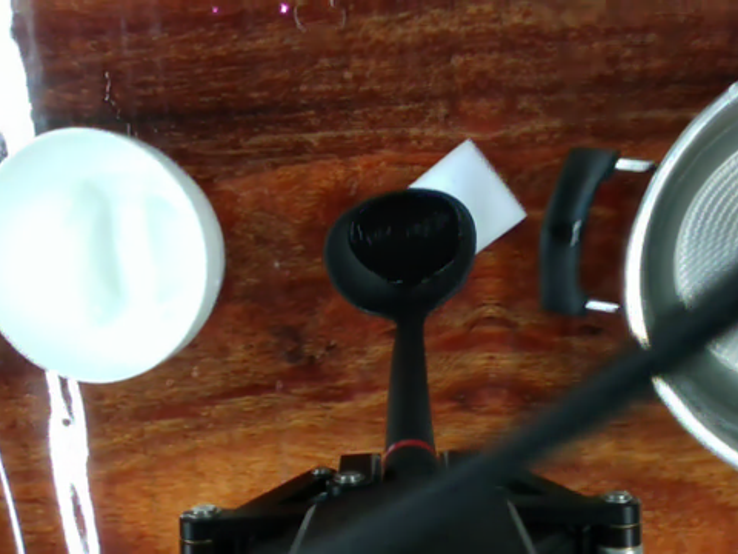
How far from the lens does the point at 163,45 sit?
56.3 centimetres

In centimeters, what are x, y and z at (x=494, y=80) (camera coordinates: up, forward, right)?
(14.5, 51.3, 9.3)

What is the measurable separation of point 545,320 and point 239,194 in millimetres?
263

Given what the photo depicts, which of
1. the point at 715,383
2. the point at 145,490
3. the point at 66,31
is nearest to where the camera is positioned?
the point at 715,383

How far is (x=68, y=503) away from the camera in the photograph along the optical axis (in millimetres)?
646

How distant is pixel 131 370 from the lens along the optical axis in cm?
53.0

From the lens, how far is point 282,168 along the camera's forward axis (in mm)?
558

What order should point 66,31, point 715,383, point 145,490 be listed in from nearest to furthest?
point 715,383, point 66,31, point 145,490

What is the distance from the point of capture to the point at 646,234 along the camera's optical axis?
415 millimetres

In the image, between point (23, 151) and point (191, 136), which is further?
point (191, 136)

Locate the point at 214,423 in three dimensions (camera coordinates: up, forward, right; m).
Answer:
(-0.125, 0.603, -0.132)

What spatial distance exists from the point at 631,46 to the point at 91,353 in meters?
0.46

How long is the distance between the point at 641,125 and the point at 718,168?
0.06m

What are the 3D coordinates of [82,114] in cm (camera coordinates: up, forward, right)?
(13.2, 58.7, -23.3)

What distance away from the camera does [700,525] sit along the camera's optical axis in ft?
1.73

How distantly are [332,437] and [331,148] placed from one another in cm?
23.7

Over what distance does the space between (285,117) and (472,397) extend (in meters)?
0.27

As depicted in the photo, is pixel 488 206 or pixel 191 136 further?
pixel 191 136

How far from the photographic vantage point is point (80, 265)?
1.930ft

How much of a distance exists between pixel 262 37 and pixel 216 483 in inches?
14.65

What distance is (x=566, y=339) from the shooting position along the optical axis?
20.79 inches

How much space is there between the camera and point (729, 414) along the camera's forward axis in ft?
1.54

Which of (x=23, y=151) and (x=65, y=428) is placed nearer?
(x=23, y=151)
